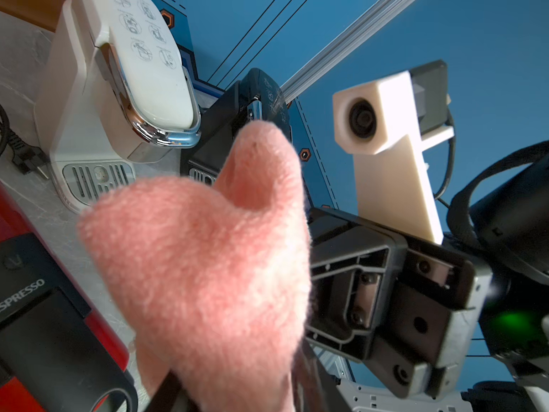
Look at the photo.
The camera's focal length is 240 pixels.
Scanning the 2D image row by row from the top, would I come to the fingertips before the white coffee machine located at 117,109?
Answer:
No.
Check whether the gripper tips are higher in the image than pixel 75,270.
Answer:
No.
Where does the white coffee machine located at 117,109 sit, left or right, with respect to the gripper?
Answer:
Left.
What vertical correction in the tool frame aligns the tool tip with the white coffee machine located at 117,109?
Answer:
63 millimetres up.
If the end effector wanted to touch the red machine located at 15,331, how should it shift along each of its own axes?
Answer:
142 millimetres left, then 39 millimetres down, then 36 millimetres forward.
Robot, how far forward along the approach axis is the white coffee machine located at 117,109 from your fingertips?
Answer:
~206 millimetres.
